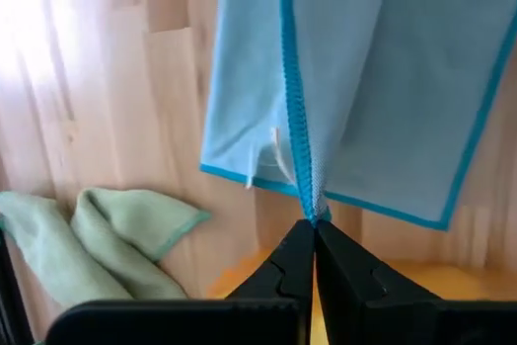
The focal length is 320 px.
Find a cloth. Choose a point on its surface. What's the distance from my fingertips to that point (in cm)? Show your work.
Where the fingertips would meet: at (319, 236), depth ≈ 11.0 cm
Cloth: at (400, 137), depth ≈ 22.3 cm
Ahead = object depth − fingertip depth = 22.3 − 11.0 = 11.3 cm
Right of the fingertips ≈ 6.7 cm
Down from the fingertips ≈ -4.9 cm
Straight-line distance = √(ahead² + right² + down²) = √(11.3² + 6.7² + (-4.9)²) = 14.0 cm
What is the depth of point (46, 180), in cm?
32.7
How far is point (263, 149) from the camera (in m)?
0.250
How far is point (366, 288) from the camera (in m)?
0.063
